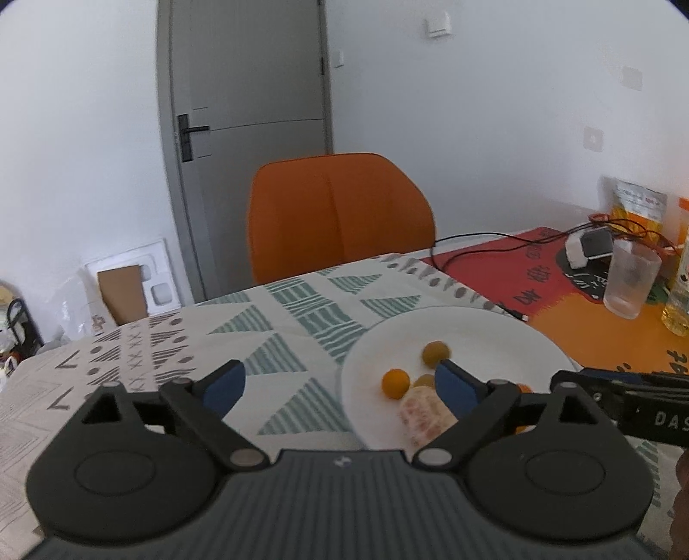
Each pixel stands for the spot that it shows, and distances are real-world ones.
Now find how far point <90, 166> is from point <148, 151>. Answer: 30.7 cm
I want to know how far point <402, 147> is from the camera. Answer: 116.4 cm
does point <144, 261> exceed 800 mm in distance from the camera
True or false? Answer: True
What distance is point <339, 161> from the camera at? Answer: 76.8 cm
